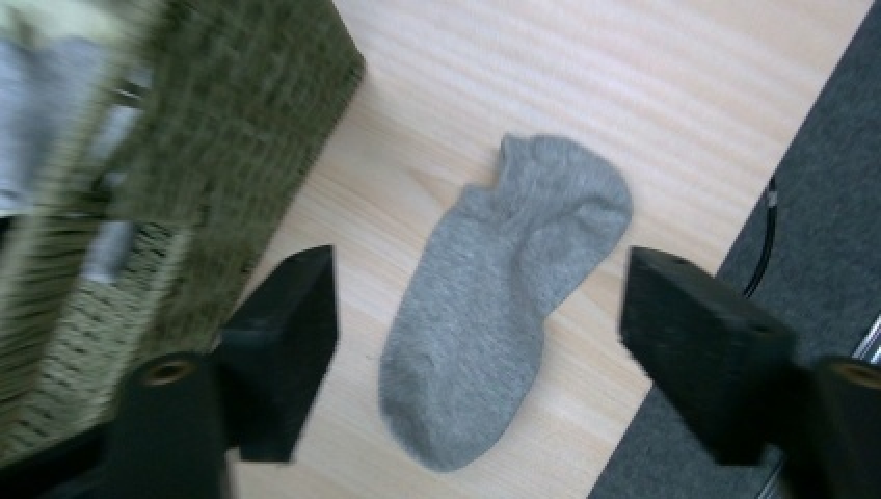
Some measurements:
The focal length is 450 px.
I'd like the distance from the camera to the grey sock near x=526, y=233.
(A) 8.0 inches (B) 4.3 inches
(A)
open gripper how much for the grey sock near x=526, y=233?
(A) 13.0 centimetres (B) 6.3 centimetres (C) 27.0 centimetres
(B)
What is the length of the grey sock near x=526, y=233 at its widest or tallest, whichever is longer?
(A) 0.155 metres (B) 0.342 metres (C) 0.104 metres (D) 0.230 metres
(A)
